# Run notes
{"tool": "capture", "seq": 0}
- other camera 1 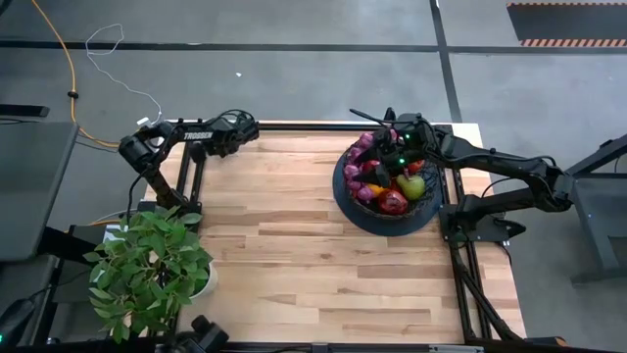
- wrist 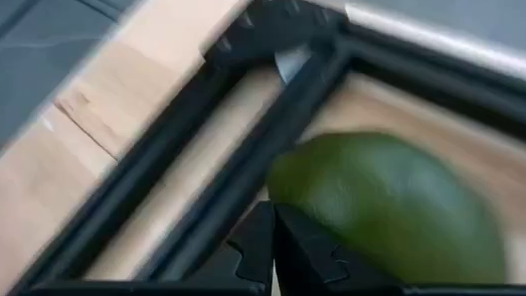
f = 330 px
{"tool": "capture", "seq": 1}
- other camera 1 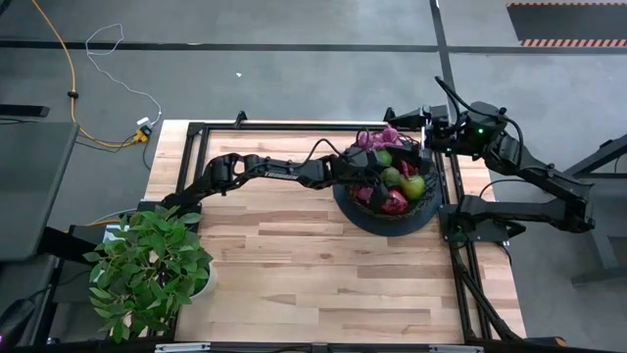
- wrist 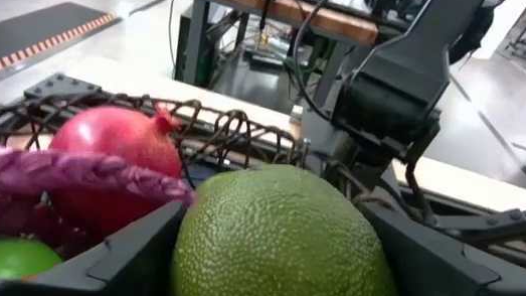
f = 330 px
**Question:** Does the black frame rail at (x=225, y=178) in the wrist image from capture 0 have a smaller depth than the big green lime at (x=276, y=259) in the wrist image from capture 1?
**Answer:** No.

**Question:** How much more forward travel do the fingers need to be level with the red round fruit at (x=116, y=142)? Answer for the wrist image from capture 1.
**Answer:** About 71 millimeters.

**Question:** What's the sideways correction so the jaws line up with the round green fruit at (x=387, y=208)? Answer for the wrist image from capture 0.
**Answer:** Right: 34 millimeters.

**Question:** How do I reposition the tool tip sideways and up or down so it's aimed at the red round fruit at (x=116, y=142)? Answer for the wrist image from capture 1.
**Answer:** Left: 82 millimeters, then up: 5 millimeters.

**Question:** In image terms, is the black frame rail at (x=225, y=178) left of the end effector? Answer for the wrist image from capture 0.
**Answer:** Yes.

